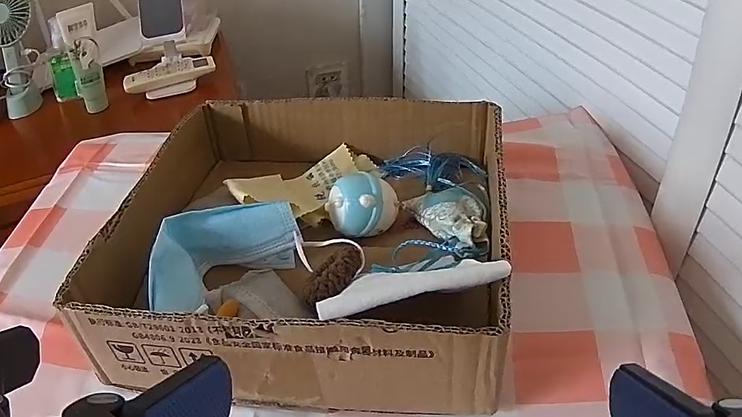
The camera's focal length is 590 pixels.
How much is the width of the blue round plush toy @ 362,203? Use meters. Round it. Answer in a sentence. To grasp the blue round plush toy @ 362,203, the gripper must open about 0.05 m.
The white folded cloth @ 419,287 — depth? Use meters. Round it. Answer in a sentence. Relative to the camera, the white folded cloth @ 419,287 sits at a depth of 0.28 m.
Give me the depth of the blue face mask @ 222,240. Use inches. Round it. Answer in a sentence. From where the picture was taken, the blue face mask @ 222,240 is about 15 in away.
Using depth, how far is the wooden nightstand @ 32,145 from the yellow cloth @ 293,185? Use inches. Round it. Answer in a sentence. Between the wooden nightstand @ 32,145 and the yellow cloth @ 293,185, the distance is 19 in.
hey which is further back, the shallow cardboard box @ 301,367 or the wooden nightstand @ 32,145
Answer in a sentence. In terms of distance to the camera, between the shallow cardboard box @ 301,367 and the wooden nightstand @ 32,145 the larger belongs to the wooden nightstand.
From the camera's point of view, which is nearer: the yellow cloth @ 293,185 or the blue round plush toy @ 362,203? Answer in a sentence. For the yellow cloth @ 293,185 versus the blue round plush toy @ 362,203, closer to the camera is the blue round plush toy.
